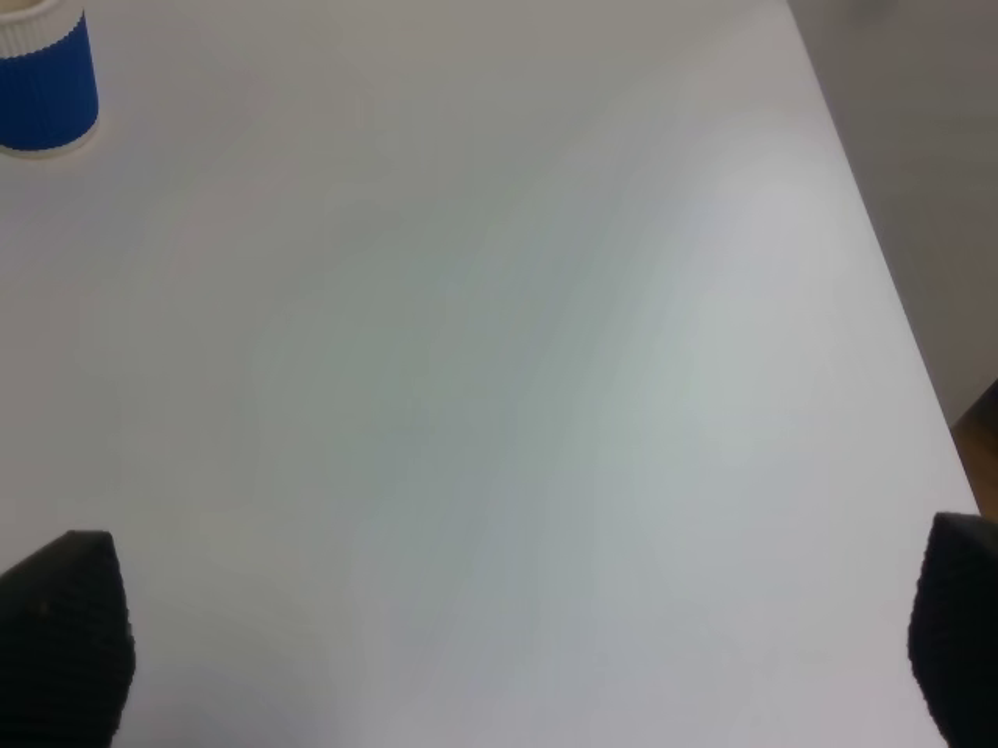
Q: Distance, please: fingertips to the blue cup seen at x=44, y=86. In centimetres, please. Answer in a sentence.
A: The blue cup seen at x=44, y=86 is located 35.2 cm from the end effector's fingertips.
